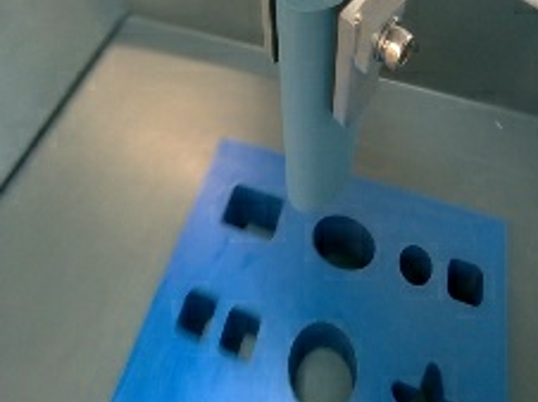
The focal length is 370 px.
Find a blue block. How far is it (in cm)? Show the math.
Location: (403, 289)
Opposite edges: (155, 296), (505, 296)
Apparent size = 505 - 155 = 350 px
Physical size ≈ 23.6 cm
Depth = focal length * physical size / apparent size = 370 * 23.6 / 350 = 24.9 cm
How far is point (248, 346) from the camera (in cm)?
28.0
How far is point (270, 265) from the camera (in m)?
0.26
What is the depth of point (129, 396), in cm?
22.9
